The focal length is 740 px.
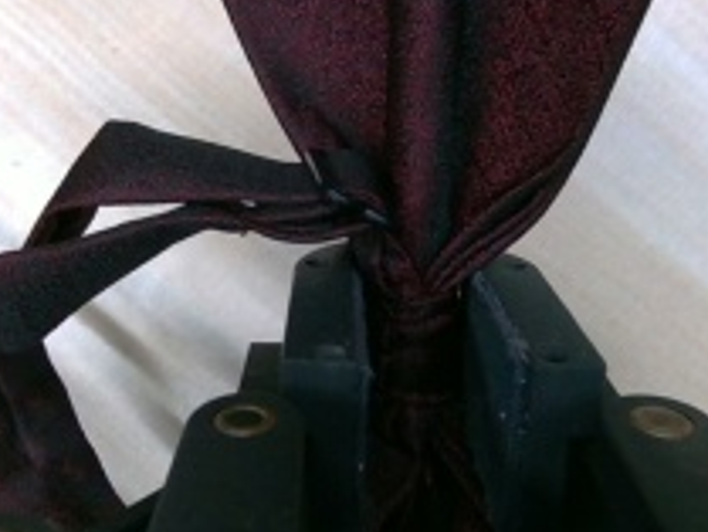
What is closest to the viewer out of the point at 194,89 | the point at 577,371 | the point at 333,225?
the point at 577,371

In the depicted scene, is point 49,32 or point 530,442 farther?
point 49,32

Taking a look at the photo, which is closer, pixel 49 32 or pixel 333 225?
pixel 333 225

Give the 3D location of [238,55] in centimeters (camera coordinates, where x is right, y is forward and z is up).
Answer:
(-2.6, 16.3, 4.7)

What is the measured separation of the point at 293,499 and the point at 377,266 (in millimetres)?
43

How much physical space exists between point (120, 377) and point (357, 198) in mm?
95

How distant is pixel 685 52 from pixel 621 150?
0.082ft

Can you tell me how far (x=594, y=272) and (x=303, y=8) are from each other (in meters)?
0.096

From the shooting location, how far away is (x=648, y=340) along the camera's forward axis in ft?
0.523

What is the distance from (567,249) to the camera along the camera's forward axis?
0.524ft

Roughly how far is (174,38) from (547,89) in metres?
0.103

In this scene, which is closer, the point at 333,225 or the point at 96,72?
the point at 333,225

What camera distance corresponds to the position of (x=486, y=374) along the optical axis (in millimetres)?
88

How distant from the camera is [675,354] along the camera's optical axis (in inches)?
6.27

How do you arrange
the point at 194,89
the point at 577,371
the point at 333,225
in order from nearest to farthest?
the point at 577,371
the point at 333,225
the point at 194,89

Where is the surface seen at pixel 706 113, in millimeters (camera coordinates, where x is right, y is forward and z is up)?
(75, 158, 33)

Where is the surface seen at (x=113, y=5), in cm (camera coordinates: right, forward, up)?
(-5.4, 16.4, 5.9)

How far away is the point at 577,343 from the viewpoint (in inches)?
3.06

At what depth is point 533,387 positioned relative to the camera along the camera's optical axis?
0.074 metres

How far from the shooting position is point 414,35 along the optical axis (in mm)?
87

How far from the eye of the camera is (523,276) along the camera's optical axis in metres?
0.095

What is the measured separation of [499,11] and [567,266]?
8.5cm

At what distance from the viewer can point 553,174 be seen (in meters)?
0.091
